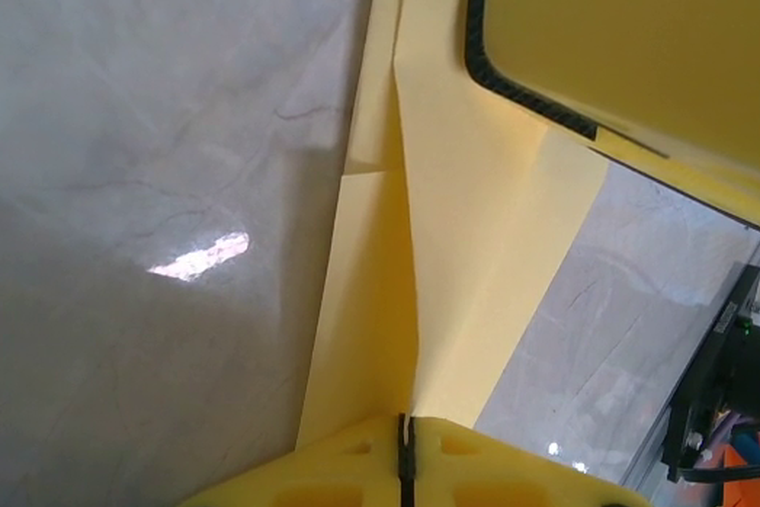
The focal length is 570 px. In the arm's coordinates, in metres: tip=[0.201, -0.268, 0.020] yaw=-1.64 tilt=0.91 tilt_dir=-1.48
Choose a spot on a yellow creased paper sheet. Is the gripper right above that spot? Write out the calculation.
Yellow creased paper sheet: pixel (465, 196)
Spot straight below the gripper: (382, 434)
Error right in the image: about 0.020 m
Error up in the image: about 0.038 m
Image right, in the arm's axes = (cos(yaw), sin(yaw)) = (cos(-1.64), sin(-1.64)) = (-0.069, -0.998)
Image up, in the arm's axes = (-sin(yaw), cos(yaw)) = (0.998, -0.069)
Move = error right * image right + error up * image up = 0.020 * (-0.069, -0.998) + 0.038 * (0.998, -0.069) = (0.037, -0.023) m
New position = tip + move = (0.201, -0.268) + (0.037, -0.023) = (0.238, -0.291) m
Distance to move = sqrt(0.037^2 + (-0.023)^2) = 0.044 m
Lined up (within 0.02 m)? 0.044 >= 0.02, so no
